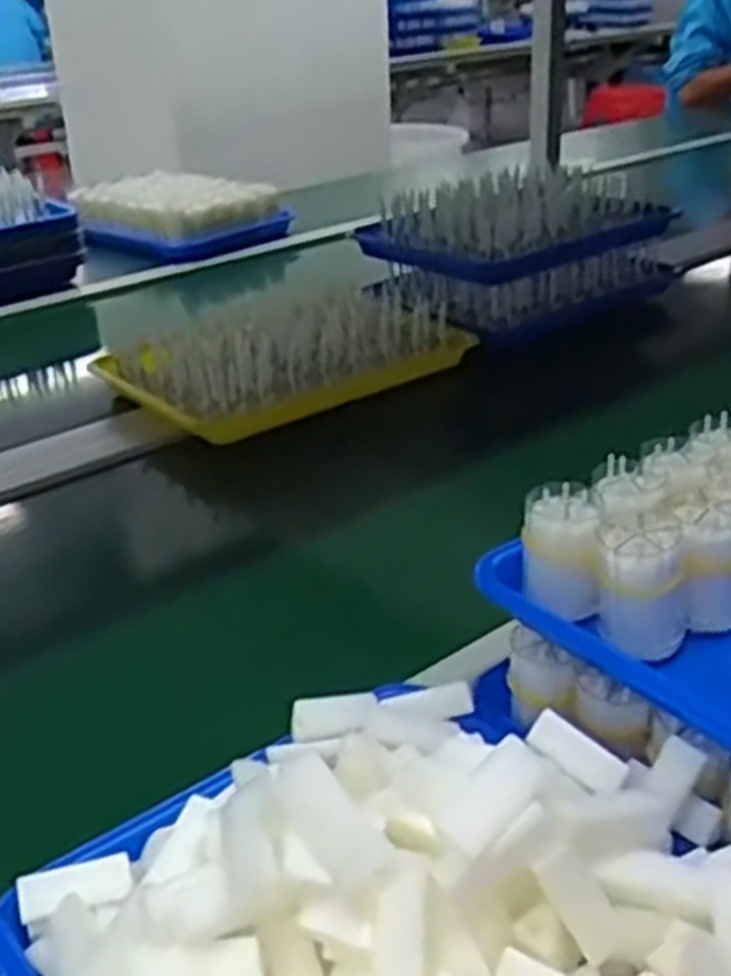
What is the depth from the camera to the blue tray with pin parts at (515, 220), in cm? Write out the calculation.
Edge pixels: (354, 236), (675, 213)
Physical size parallel to the image plane: about 34.9 cm
Size in pixels = sqrt((675 - 354)^2 + (236 - 213)^2) = 322 px
Focal length: about 1030 px
Distance from the camera = focal length * physical size / size in pixels = 1030 * 34.9 / 322 = 111.6 cm
